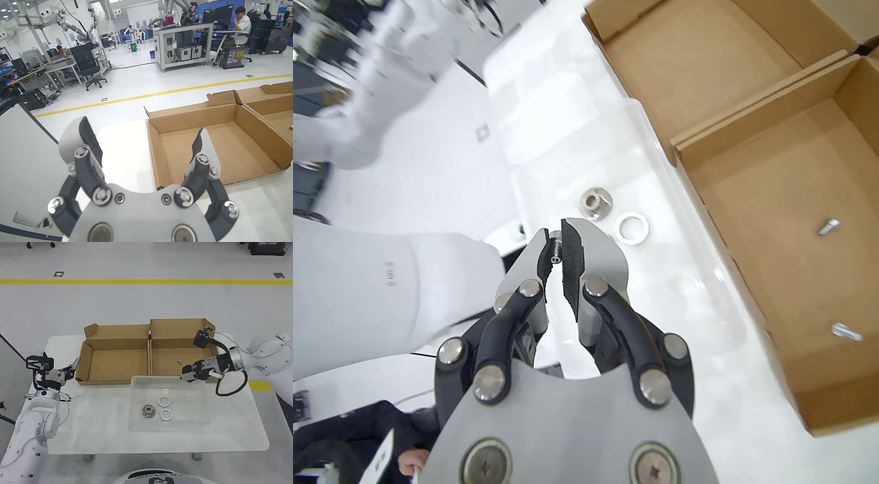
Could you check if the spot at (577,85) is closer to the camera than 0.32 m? No
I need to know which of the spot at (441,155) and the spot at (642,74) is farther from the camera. The spot at (441,155)
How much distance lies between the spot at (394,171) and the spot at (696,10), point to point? 2.923 m
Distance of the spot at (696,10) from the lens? 0.320 m
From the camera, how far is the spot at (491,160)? 1.471 m
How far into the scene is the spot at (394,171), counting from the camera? 2.309 m
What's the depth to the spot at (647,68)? 0.351 m
